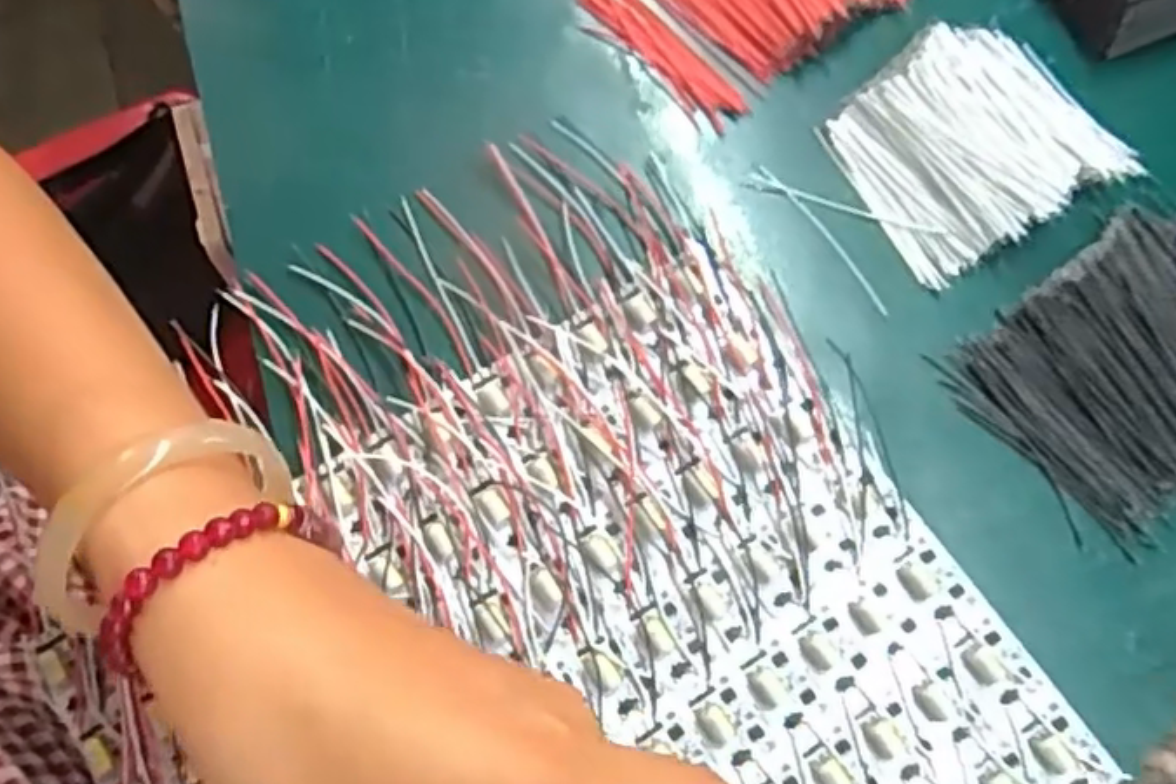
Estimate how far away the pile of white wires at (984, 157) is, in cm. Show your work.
Opposite edges: (871, 218), (1060, 83)
Physical span ≈ 9.6 cm
Span in the image = √((1060 − 871)² + (218 − 83)²) = 232 px
Focal length ≈ 980 px
Depth = focal length × physical span / span in the image = 980 × 9.6 / 232 = 40.6 cm
